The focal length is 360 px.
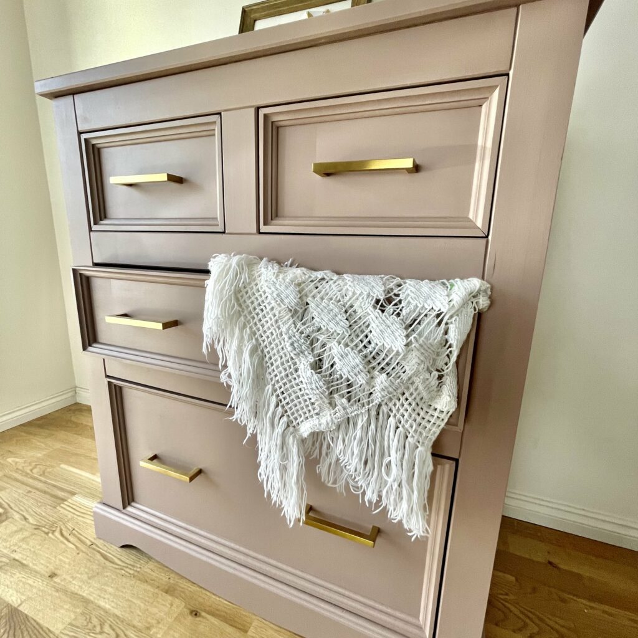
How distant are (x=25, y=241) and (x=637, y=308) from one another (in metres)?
2.01

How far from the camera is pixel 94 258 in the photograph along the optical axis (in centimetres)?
78

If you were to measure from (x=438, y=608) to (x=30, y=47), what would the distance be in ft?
6.93

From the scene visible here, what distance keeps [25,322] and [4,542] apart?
0.88 metres

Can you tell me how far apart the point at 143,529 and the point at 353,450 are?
0.66m

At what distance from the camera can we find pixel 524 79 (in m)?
0.44

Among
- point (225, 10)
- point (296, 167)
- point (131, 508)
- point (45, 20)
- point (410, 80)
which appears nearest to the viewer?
point (410, 80)

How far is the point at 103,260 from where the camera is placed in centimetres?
77

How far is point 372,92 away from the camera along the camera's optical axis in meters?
0.51

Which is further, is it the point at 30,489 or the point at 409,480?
the point at 30,489

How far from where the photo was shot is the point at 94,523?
37.9 inches

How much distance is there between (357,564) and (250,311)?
19.8 inches

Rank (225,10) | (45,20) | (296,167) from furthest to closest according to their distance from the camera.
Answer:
1. (45,20)
2. (225,10)
3. (296,167)

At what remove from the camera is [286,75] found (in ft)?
1.79

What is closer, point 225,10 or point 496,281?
point 496,281

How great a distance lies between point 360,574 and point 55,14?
6.41 feet

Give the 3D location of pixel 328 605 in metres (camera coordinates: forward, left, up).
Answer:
(0.69, -0.02, -0.54)

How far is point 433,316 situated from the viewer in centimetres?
47

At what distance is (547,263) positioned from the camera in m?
0.92

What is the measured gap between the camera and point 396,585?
641 millimetres

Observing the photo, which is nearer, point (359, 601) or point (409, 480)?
point (409, 480)

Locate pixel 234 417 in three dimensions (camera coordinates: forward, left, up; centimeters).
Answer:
(59, 14, -16)

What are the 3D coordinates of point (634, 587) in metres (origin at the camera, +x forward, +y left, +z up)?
(0.84, -0.73, -0.62)
